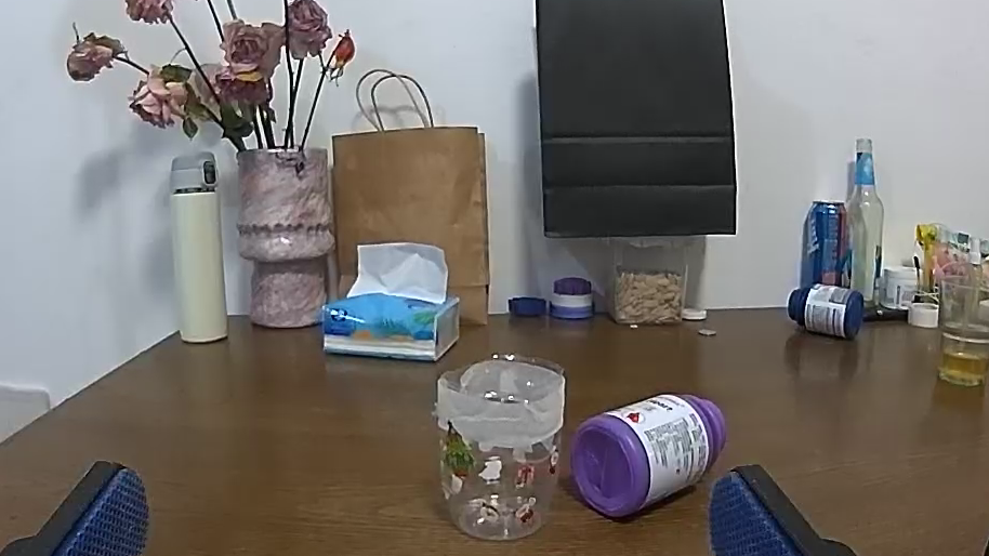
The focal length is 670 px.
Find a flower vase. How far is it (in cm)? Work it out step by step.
Pixel: (282, 188)
Edges: (238, 238), (332, 237)
Apparent size = sqrt((332 - 238)^2 + (238 - 237)^2) = 94 px
Physical size: about 12.6 cm
Distance = focal length * physical size / apparent size = 670 * 12.6 / 94 = 89.8 cm
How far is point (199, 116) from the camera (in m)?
0.81
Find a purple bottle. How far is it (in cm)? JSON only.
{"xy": [637, 452], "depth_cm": 35.4}
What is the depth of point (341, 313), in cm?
73.4
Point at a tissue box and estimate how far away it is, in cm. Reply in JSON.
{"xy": [367, 325], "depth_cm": 72.3}
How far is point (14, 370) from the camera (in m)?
1.04
